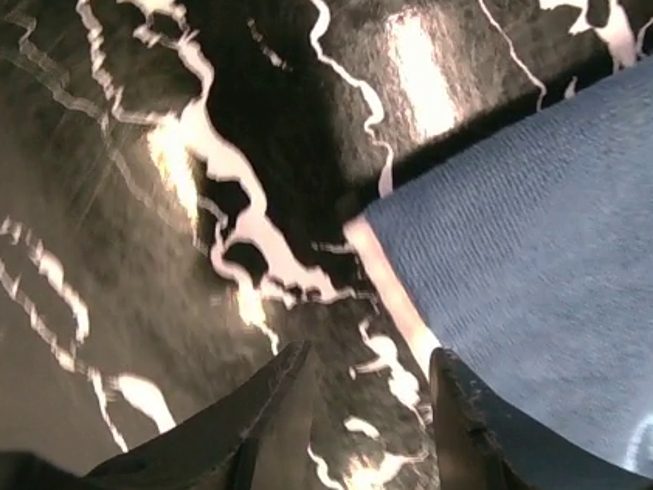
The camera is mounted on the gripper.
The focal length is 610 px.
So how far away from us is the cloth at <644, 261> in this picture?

0.168 m

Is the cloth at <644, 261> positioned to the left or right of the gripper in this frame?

right

